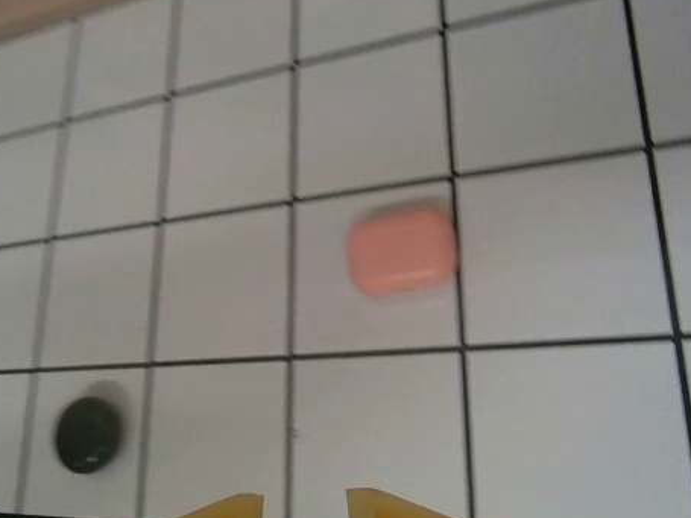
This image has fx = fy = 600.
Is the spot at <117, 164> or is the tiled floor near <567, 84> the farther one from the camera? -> the spot at <117, 164>
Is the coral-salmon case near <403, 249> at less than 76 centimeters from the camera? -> yep
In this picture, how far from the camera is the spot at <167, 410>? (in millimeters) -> around 366 millimeters
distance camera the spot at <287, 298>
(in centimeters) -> around 36.5 centimeters
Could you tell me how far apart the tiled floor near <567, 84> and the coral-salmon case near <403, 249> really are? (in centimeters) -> around 13.2 centimeters
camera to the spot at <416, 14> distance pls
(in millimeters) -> around 398 millimeters
